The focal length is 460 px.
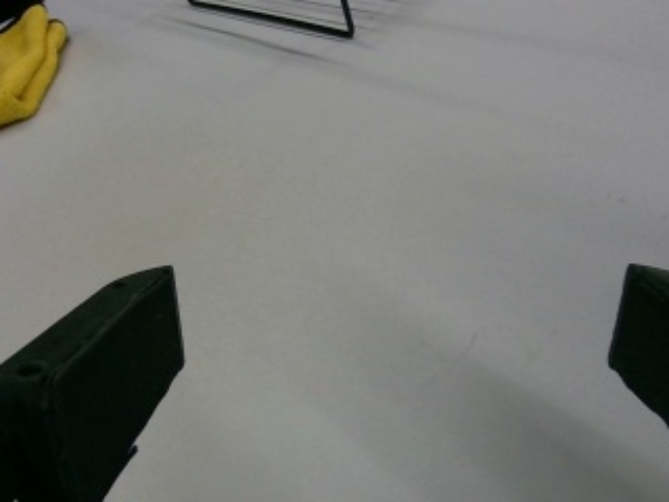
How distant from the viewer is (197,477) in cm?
14.4

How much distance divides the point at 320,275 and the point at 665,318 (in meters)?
0.124

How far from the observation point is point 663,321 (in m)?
0.074

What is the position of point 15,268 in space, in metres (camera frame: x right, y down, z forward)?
(-0.161, 0.009, 0.235)

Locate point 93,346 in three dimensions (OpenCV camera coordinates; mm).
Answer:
(-35, 14, 66)

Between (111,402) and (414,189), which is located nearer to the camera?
(111,402)

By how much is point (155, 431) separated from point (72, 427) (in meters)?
0.107

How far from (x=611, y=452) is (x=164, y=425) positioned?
139 millimetres

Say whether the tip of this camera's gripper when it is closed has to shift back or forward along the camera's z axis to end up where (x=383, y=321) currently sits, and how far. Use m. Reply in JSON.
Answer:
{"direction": "forward", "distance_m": 0.050}

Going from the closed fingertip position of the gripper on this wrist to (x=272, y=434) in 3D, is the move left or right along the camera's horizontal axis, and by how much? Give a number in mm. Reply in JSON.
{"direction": "left", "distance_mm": 33}

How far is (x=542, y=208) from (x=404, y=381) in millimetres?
88

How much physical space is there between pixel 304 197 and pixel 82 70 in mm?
280

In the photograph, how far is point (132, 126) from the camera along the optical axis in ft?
0.970

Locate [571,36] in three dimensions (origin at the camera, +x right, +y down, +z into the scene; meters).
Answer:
(0.127, -0.115, 0.237)

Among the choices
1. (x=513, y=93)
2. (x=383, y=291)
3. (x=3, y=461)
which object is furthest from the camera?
(x=513, y=93)

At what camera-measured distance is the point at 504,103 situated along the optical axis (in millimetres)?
217

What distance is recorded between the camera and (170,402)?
6.42 inches

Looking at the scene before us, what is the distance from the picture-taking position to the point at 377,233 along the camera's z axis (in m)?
0.187

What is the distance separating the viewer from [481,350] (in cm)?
14.6

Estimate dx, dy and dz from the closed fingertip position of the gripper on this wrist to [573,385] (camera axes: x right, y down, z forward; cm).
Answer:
(5.8, 3.4, 2.0)

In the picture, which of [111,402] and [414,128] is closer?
[111,402]

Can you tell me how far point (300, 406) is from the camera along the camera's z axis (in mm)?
150

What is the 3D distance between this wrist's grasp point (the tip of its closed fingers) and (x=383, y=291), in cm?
5.8

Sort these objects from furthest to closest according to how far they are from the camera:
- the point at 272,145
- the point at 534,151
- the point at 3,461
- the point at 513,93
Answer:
1. the point at 272,145
2. the point at 513,93
3. the point at 534,151
4. the point at 3,461

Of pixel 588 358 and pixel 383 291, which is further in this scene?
pixel 383 291

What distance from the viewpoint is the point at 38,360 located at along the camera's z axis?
0.062 meters

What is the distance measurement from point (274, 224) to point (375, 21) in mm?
178
